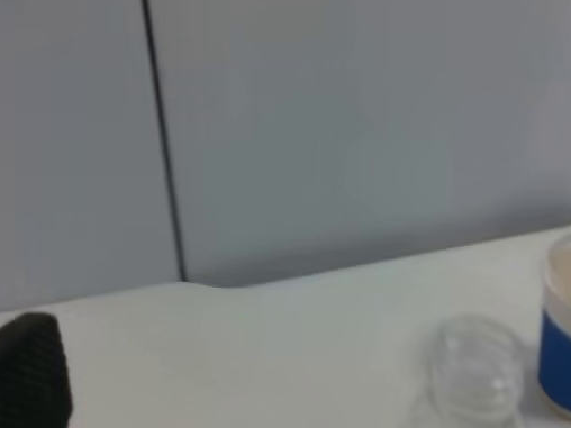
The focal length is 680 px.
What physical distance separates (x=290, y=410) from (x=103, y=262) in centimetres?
20.0

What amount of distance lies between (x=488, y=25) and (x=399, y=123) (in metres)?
0.098

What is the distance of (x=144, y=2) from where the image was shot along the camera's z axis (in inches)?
17.00

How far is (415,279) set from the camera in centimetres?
53.0

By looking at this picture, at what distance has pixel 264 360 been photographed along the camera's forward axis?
1.424ft

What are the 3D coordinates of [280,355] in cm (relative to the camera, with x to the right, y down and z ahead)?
(-0.3, 9.0, 43.9)

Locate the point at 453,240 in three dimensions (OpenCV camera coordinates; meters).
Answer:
(0.152, 0.024, 0.615)

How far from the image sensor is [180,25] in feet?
1.486

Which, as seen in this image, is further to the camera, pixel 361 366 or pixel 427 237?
pixel 427 237

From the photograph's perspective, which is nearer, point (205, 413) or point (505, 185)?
point (205, 413)

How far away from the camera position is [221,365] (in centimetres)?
42.8

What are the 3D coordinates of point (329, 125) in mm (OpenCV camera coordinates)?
(34, -69, 525)

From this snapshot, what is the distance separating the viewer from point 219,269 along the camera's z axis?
0.554 meters

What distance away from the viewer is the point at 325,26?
18.97 inches

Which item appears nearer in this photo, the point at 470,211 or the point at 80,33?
the point at 80,33

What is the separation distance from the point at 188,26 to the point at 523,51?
264mm

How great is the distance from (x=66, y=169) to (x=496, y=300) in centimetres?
32.6

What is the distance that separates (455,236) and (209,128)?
0.252 meters

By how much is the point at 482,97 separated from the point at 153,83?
26.1cm

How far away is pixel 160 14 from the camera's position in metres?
0.441

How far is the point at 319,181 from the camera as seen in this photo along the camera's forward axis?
0.549m
